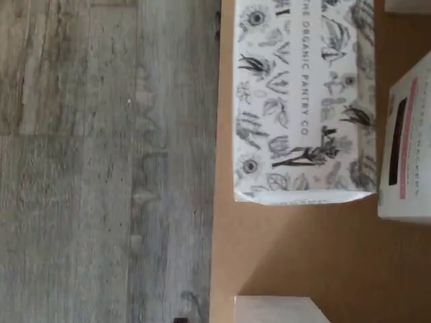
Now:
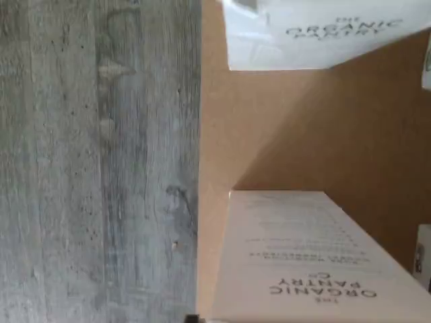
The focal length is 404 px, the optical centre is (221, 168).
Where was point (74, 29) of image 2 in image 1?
[116, 167]
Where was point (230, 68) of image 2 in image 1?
[236, 200]
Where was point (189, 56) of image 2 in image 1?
[203, 187]
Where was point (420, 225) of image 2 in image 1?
out of view
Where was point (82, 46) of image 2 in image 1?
[122, 179]
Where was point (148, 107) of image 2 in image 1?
[169, 225]
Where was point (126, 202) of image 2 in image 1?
[147, 305]
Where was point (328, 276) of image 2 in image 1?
out of view
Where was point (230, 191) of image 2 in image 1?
[235, 296]
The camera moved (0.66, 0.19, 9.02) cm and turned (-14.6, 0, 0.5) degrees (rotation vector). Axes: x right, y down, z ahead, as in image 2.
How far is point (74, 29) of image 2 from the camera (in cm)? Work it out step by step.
Match in image 1: (116, 167)
Lens distortion: small
Without the rotation = (116, 167) rotated by (14.6, 0, -0.5) degrees = (112, 63)
Parallax in x = 112 - 74 = 38 px
Pixels from centre = 112 - 221 = -109 px
Depth = (focal length × move right - pixels from centre × move ahead) / parallax = (404 × 0.66 - (-109) × 9.02) / 38 = (266.64 - (-983.18)) / 38 = 1249.82 / 38 = 32.9 cm
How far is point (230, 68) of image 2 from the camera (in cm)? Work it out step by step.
Match in image 1: (236, 200)
Lens distortion: small
Without the rotation = (236, 200) rotated by (14.6, 0, -0.5) degrees = (236, 96)
Parallax in y = 96 - 68 = 28 px
Pixels from centre = 96 - 168 = -72 px
Depth = (focal length × move down - pixels from centre × move ahead) / parallax = (404 × 0.19 - (-72) × 9.02) / 28 = (76.76 - (-649.44)) / 28 = 726.2 / 28 = 25.9 cm
